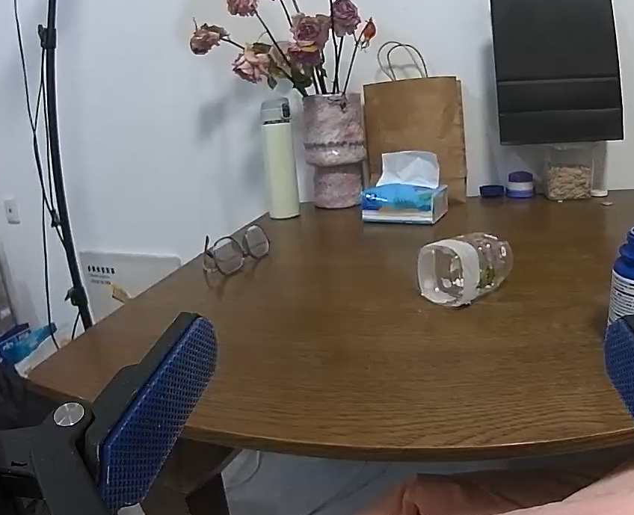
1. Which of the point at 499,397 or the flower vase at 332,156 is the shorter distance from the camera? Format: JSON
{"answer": "point at 499,397"}
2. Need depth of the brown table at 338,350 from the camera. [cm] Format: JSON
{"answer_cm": 40.7}
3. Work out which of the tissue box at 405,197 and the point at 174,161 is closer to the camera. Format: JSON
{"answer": "tissue box at 405,197"}
